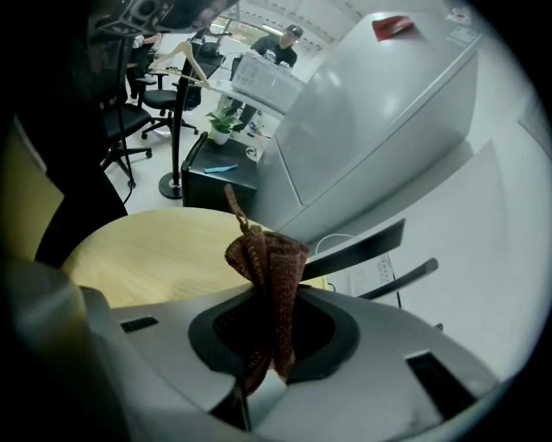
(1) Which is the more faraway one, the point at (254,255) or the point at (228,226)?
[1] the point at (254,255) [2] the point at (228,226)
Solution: 2
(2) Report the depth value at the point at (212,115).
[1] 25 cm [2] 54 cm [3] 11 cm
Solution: 2
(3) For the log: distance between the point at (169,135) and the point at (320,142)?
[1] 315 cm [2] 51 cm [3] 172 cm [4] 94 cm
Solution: 3
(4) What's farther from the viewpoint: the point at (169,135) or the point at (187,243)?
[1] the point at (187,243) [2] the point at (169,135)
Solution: 2
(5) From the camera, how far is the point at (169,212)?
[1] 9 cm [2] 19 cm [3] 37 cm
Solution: 2
